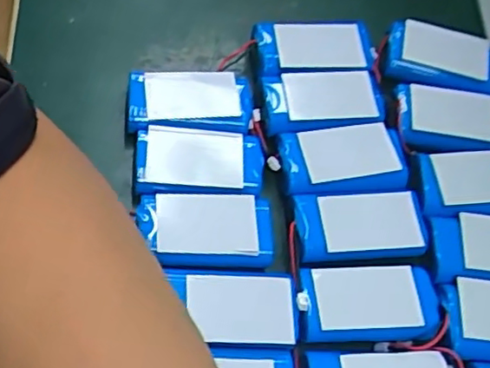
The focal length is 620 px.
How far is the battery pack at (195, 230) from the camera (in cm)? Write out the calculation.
Opposite edges: (137, 226), (273, 230)
Real span ≈ 6.8 cm
Apparent span = √((273 − 137)² + (230 − 226)²) = 136 px
Distance = focal length × real span ÷ apparent span = 620 × 6.8 ÷ 136 = 31.0 cm
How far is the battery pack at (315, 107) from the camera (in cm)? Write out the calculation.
Opposite edges: (261, 108), (380, 92)
Real span ≈ 6.7 cm
Apparent span = √((380 − 261)² + (108 − 92)²) = 120 px
Distance = focal length × real span ÷ apparent span = 620 × 6.7 ÷ 120 = 34.6 cm
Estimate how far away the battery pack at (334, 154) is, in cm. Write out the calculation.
Opposite edges: (281, 168), (404, 155)
Real span ≈ 6.5 cm
Apparent span = √((404 − 281)² + (168 − 155)²) = 124 px
Distance = focal length × real span ÷ apparent span = 620 × 6.5 ÷ 124 = 32.5 cm
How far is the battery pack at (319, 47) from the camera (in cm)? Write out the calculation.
Opposite edges: (256, 50), (371, 47)
Real span ≈ 6.6 cm
Apparent span = √((371 − 256)² + (50 − 47)²) = 115 px
Distance = focal length × real span ÷ apparent span = 620 × 6.6 ÷ 115 = 35.6 cm
